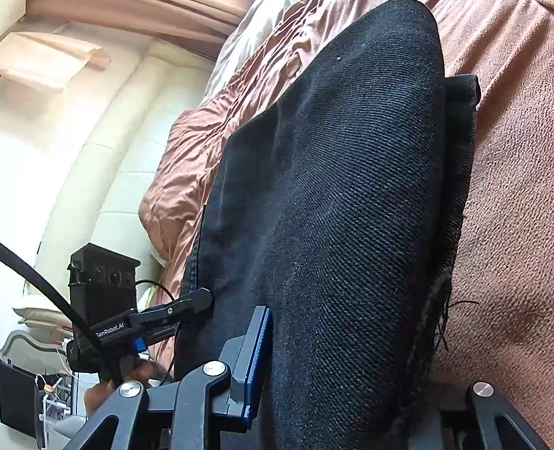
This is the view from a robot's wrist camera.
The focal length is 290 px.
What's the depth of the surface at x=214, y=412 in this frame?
~6.6 centimetres
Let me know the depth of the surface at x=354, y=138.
~8.3 centimetres
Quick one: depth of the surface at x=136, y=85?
~151.9 centimetres
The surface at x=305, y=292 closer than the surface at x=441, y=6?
yes
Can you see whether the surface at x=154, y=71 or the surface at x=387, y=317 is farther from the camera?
the surface at x=154, y=71
